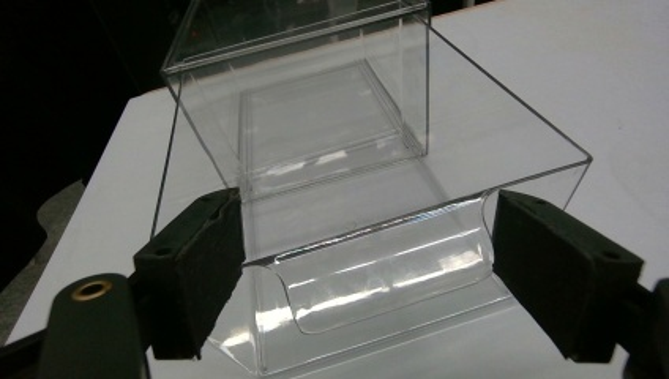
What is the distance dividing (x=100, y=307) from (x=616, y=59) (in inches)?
16.70

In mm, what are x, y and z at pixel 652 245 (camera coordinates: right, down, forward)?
(177, 31, 189)

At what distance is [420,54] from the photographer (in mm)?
213

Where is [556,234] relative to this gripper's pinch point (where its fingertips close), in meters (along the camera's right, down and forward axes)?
(0.039, 0.002, -0.040)

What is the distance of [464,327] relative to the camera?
0.177 m

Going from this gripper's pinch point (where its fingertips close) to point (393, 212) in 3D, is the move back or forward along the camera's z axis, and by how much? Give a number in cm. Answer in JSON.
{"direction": "forward", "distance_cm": 12.6}

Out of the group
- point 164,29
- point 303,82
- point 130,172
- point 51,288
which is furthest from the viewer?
point 164,29

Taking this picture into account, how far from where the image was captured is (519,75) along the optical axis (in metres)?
0.329

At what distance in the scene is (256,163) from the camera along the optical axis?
307 mm

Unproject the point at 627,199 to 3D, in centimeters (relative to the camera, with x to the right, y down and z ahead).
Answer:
(18.2, 0.6, 21.2)

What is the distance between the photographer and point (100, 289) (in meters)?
0.063

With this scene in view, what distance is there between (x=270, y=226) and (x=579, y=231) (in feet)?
0.670

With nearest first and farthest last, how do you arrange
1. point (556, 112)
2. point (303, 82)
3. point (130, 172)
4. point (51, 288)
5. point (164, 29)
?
point (51, 288), point (556, 112), point (130, 172), point (303, 82), point (164, 29)

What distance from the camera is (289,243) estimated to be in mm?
237

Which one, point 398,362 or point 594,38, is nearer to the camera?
point 398,362

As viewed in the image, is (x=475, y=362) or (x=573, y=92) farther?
(x=573, y=92)

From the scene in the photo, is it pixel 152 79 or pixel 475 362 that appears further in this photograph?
pixel 152 79

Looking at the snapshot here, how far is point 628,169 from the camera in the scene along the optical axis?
0.227m

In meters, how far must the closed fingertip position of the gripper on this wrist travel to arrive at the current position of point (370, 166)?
0.166

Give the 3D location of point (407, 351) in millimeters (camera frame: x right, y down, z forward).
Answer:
(37, 82, 174)

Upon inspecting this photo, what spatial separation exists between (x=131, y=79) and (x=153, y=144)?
3.918ft

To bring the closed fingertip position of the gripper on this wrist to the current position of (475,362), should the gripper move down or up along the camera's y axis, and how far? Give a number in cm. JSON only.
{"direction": "down", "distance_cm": 7.6}

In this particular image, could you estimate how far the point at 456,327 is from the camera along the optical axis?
0.177 metres

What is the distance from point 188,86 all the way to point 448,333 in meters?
0.199

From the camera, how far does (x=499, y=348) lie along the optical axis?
0.167 meters

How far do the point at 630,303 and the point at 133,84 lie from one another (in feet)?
5.198

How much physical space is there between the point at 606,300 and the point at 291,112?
0.321 meters
